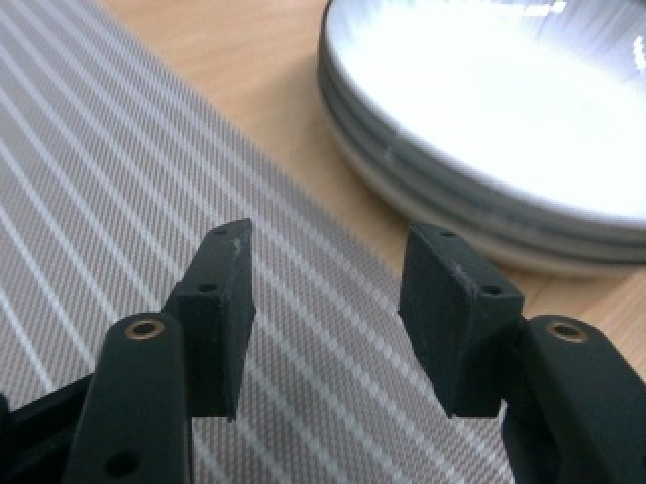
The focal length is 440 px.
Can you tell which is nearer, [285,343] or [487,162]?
[285,343]

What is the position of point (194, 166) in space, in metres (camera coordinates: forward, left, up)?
(0.184, 0.055, 0.032)

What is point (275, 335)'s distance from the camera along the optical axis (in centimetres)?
14.4

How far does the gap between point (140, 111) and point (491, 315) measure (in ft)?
0.603

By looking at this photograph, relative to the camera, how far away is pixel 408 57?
0.232 metres

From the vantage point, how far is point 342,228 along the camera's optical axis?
17.6 cm

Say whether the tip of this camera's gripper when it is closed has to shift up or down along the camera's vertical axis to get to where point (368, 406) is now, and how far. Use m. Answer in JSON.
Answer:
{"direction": "down", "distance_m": 0.042}

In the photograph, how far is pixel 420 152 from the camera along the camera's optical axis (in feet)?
0.450

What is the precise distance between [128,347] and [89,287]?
3.72 inches

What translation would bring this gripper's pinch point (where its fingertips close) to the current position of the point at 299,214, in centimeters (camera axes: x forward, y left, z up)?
(6.3, 1.0, 1.9)

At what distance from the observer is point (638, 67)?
228mm

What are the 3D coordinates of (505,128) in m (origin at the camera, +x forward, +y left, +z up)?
(0.217, -0.087, 0.055)

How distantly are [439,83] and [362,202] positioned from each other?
0.089m

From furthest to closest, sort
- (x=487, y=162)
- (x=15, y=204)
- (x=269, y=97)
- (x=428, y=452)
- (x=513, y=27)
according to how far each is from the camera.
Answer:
(x=513, y=27) > (x=269, y=97) > (x=487, y=162) > (x=15, y=204) > (x=428, y=452)

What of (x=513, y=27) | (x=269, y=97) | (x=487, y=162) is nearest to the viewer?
(x=487, y=162)

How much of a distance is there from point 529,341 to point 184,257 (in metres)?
0.119

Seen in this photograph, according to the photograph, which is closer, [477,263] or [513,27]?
[477,263]

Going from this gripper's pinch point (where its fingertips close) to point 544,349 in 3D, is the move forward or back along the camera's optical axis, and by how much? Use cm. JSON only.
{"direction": "back", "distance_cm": 4.6}

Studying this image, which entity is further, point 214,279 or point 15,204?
point 15,204

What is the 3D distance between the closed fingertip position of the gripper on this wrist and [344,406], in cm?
4.7

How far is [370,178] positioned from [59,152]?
131mm

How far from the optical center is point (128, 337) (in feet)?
0.217

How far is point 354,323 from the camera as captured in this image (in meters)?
0.151

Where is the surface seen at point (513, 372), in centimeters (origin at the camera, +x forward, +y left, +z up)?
(7.7, -3.2, -2.2)

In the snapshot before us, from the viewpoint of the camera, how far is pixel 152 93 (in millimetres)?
209

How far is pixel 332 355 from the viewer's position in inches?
5.62
